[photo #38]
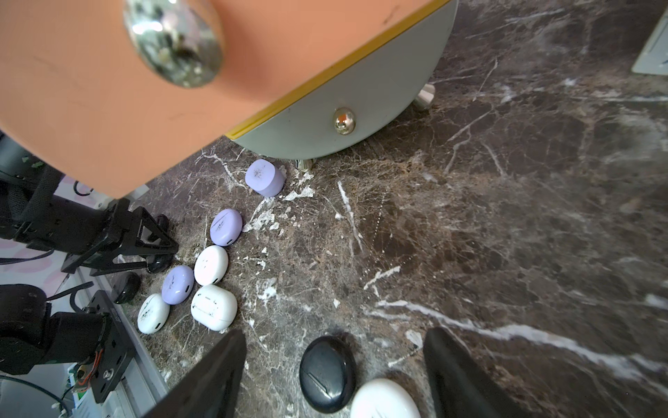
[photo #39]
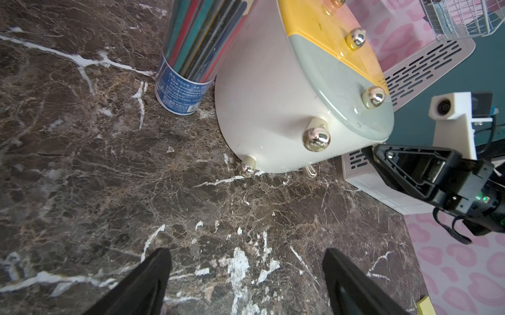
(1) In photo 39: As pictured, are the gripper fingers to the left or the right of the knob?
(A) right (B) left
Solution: (B) left
